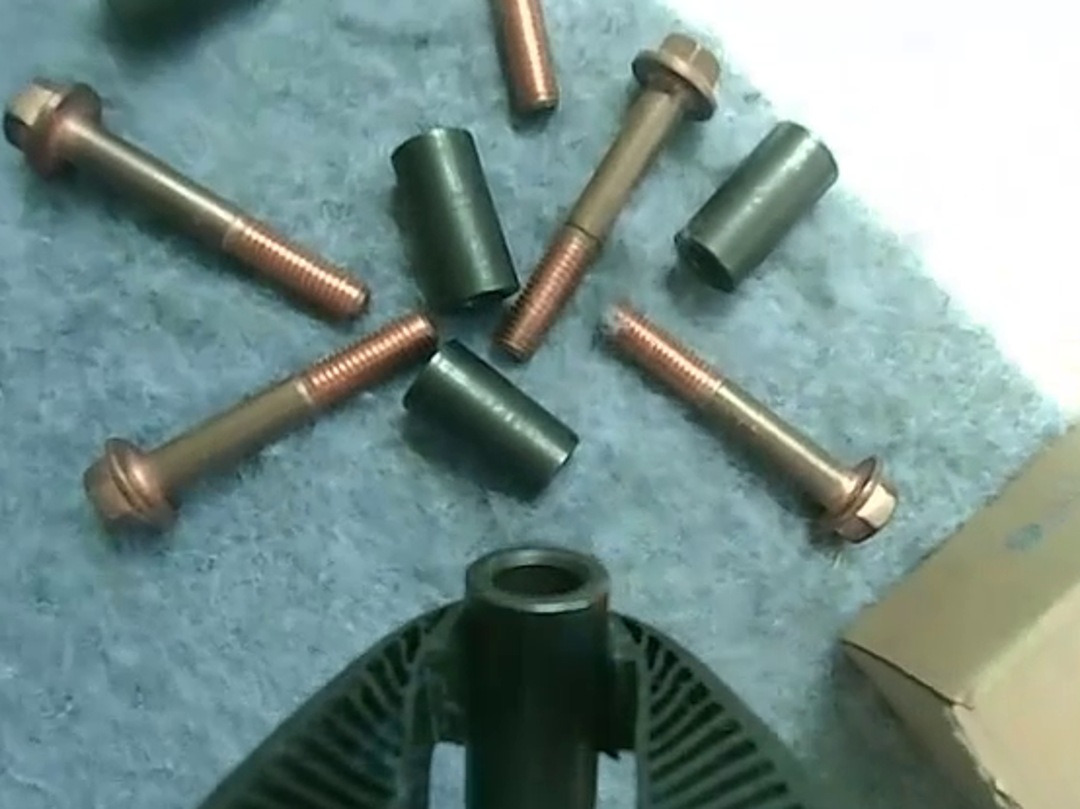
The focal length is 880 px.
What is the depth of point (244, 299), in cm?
18.7
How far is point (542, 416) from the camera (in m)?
0.181
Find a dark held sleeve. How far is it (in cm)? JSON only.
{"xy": [537, 712], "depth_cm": 11.2}
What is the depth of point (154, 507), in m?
0.175
